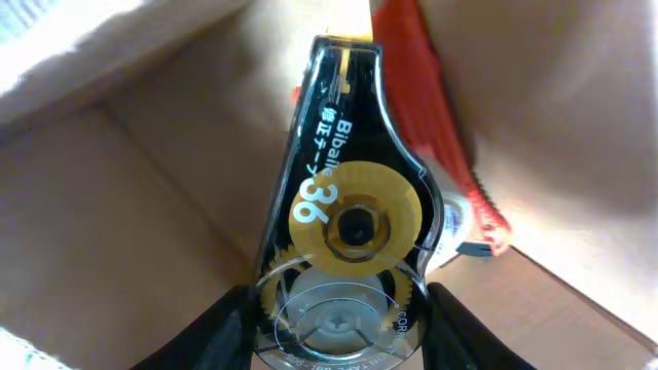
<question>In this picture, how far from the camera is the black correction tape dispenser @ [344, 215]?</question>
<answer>7.8 centimeters.</answer>
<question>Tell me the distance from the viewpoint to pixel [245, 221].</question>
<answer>17.3 centimeters.</answer>
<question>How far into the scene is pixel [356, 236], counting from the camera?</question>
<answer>8.0 centimeters.</answer>
